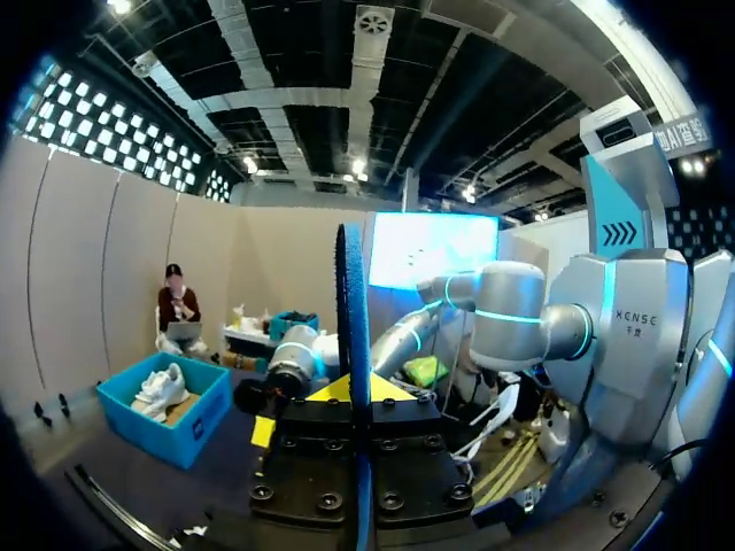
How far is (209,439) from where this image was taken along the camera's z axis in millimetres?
465

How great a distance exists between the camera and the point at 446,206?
303.54 inches

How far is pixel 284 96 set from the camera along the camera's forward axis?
12.479ft

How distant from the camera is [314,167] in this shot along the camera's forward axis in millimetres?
7002

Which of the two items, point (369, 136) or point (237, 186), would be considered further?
point (237, 186)

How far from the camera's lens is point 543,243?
2616 millimetres

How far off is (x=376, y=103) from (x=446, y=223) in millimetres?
4195

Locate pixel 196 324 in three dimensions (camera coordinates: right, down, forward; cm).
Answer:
(-132.4, 33.9, 155.8)

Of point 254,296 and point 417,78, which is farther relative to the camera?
point 417,78

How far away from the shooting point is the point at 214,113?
4037 mm

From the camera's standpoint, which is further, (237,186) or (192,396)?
(237,186)

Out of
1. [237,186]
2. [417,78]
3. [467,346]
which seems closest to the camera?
[467,346]

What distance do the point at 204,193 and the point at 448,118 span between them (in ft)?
22.631

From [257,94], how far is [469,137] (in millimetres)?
4895

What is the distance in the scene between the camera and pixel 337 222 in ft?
7.741

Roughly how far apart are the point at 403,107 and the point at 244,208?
13.427ft

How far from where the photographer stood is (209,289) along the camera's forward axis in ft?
7.473

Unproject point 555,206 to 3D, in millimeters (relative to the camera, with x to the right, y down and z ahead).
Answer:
(6444, -2550, 6097)

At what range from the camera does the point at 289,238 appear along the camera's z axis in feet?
7.881

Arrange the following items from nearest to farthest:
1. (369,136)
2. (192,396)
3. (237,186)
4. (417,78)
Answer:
1. (192,396)
2. (417,78)
3. (369,136)
4. (237,186)

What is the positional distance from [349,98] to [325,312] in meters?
4.315

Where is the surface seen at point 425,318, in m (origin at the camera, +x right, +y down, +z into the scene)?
(0.169, 0.106, 0.666)

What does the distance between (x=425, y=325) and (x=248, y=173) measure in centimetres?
856.5
